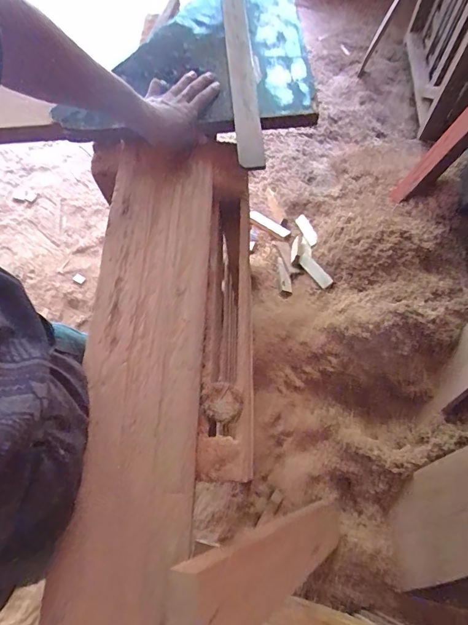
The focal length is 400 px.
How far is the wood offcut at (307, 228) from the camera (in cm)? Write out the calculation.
Opposite edges: (298, 216), (315, 245)
Actual size ≈ 10.3 cm
Size in pixels = √((315 − 298)² + (245 − 216)²) = 34 px
Distance from the camera = focal length × actual size ÷ size in pixels = 400 × 10.3 ÷ 34 = 121.2 cm
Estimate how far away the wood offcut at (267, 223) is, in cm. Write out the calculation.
Opposite edges: (249, 213), (289, 236)
Actual size ≈ 15.4 cm
Size in pixels = √((289 − 249)² + (236 − 213)²) = 46 px
Distance from the camera = focal length × actual size ÷ size in pixels = 400 × 15.4 ÷ 46 = 133.9 cm
